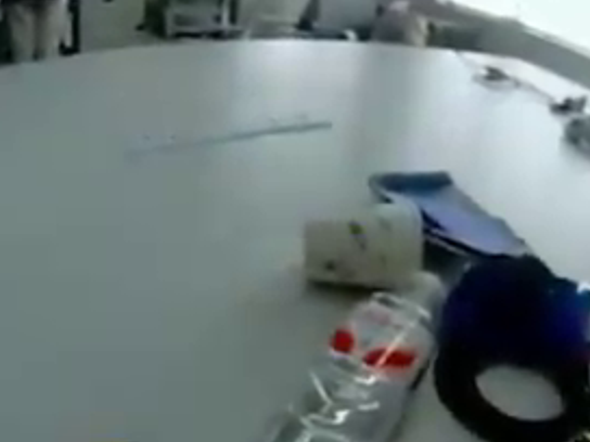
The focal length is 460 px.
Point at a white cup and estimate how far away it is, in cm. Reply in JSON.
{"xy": [361, 243], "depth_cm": 31.7}
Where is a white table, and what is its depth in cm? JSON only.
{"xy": [35, 282], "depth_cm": 29.0}
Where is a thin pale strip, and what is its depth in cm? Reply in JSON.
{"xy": [235, 135], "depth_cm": 56.2}
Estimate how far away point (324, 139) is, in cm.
59.3
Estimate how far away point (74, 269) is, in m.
0.310
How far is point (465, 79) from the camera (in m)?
1.149
